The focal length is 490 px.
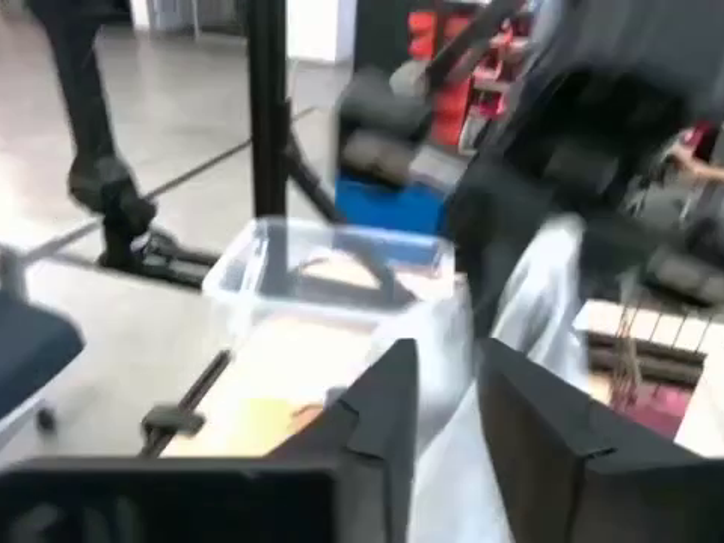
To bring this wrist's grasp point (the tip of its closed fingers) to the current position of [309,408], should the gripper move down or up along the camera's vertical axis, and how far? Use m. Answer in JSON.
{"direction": "down", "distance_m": 0.139}

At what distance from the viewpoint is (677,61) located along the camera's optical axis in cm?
14.0

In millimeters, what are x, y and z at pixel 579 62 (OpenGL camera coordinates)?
(72, 69, -156)

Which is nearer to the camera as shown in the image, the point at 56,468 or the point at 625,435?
the point at 56,468

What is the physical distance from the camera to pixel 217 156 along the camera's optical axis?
3.863 meters

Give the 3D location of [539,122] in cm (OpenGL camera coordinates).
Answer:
(6.7, 5.6, -18.0)

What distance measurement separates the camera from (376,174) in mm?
214

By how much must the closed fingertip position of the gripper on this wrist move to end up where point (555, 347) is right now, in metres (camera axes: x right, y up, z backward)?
(0.049, -0.007, -0.056)

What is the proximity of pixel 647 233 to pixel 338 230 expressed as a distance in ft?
1.590

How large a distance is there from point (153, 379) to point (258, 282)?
1.350 meters

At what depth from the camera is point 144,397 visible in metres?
1.720

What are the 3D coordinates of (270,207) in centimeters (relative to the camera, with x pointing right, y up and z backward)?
(-12.1, 8.6, -66.2)

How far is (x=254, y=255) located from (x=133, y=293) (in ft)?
6.219

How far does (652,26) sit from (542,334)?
4.00 inches

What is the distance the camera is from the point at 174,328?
2.079 m

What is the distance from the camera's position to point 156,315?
2150 mm

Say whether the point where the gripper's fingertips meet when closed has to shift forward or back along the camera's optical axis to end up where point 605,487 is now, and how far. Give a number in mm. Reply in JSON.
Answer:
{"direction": "back", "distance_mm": 58}

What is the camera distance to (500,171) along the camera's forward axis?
0.586 feet

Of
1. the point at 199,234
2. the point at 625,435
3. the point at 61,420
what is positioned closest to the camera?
the point at 625,435

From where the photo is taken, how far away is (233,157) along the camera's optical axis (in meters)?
3.951

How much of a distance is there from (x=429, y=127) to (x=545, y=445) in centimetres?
15.4

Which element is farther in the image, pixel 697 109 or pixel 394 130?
pixel 394 130

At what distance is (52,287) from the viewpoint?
2.301m

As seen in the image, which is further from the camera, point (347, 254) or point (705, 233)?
point (347, 254)

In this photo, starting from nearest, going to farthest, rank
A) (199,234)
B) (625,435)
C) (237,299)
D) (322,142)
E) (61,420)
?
1. (625,435)
2. (237,299)
3. (61,420)
4. (199,234)
5. (322,142)

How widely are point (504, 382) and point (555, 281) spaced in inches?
3.72

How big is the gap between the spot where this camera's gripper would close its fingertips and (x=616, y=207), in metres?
0.119
